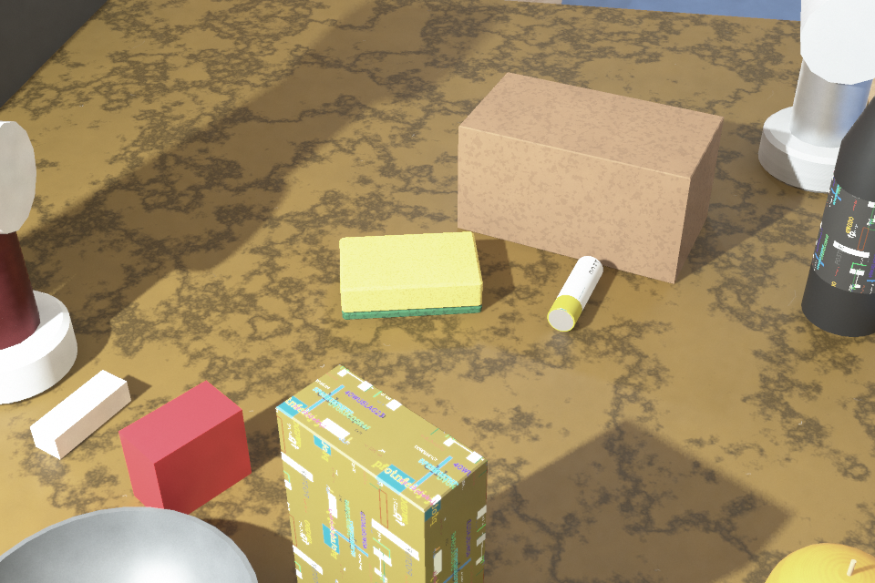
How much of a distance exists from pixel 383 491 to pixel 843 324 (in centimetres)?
45.5

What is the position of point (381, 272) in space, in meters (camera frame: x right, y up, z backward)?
(-0.041, 0.014, -0.838)

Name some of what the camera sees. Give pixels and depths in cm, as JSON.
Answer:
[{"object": "box", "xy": [587, 174], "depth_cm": 85.0}, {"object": "battery", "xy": [575, 293], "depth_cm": 83.1}]

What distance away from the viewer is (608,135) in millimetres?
863

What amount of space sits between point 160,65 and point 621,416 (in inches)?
25.94

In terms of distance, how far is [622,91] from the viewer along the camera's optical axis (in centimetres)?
112.0

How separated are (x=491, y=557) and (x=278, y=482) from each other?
0.474 feet

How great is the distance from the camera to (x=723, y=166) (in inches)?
39.73

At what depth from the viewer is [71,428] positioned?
0.728 m

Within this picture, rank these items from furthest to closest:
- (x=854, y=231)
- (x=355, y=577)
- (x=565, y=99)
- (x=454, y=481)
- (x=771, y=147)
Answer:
(x=771, y=147), (x=565, y=99), (x=854, y=231), (x=355, y=577), (x=454, y=481)

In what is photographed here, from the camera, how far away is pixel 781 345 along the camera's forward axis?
0.816 meters

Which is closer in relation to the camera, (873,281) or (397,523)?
(397,523)

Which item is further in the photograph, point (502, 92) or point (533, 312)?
point (502, 92)

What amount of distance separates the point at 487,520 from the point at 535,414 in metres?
0.098

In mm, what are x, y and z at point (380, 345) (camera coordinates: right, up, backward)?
(-41, -39, -817)

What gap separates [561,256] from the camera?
0.903 metres

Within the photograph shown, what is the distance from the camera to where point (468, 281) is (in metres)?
0.830

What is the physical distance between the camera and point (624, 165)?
831 millimetres
